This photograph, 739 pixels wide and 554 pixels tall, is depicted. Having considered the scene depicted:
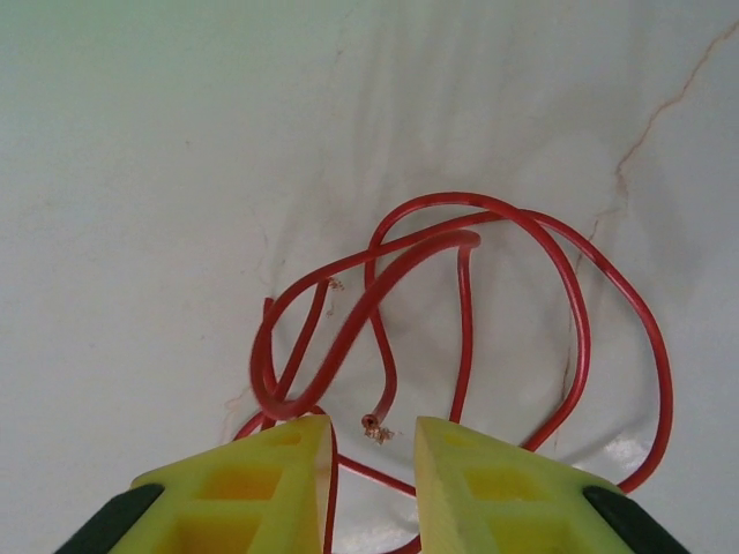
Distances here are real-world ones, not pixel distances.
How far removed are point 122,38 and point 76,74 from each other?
2.0cm

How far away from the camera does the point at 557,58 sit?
134mm

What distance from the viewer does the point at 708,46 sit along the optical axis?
130 millimetres

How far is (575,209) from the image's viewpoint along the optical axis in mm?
135

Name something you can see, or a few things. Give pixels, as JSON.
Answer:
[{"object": "loose red cable", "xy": [465, 297]}]

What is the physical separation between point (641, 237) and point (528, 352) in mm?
48

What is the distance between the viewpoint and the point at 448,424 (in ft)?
0.285

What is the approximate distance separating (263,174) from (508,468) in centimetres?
11.1

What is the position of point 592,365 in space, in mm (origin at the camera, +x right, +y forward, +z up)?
(68, 136, -27)

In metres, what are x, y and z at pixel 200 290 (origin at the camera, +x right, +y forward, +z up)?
(-0.055, 0.148, -0.004)

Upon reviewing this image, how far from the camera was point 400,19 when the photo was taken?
0.454 ft

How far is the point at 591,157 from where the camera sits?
0.440ft

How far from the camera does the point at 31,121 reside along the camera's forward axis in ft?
0.499

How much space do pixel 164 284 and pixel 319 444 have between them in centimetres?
9.5

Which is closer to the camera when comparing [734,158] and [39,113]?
[734,158]

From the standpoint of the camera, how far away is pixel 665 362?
0.132 m

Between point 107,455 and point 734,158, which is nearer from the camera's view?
point 734,158
